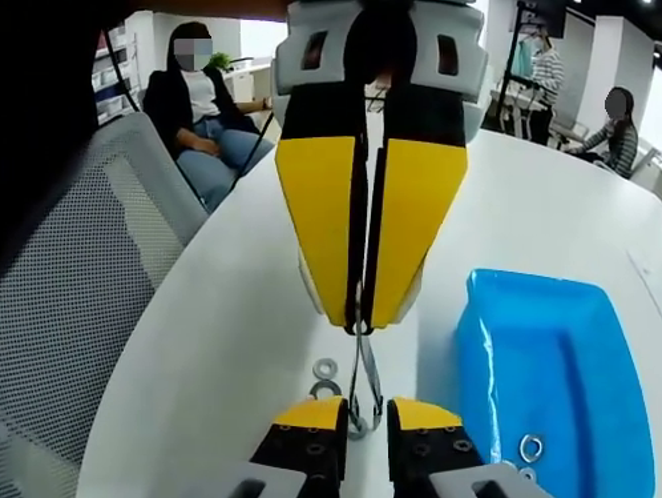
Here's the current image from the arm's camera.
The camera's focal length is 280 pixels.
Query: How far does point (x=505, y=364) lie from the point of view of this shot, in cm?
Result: 15.5 centimeters
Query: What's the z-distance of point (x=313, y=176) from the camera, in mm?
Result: 75 millimeters
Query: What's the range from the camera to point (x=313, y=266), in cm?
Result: 7.7 centimeters
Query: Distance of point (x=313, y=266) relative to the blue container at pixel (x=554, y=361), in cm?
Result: 20.0 centimeters
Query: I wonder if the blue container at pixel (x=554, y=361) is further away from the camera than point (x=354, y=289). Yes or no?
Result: yes
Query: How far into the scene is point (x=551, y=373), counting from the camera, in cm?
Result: 14.1 centimeters
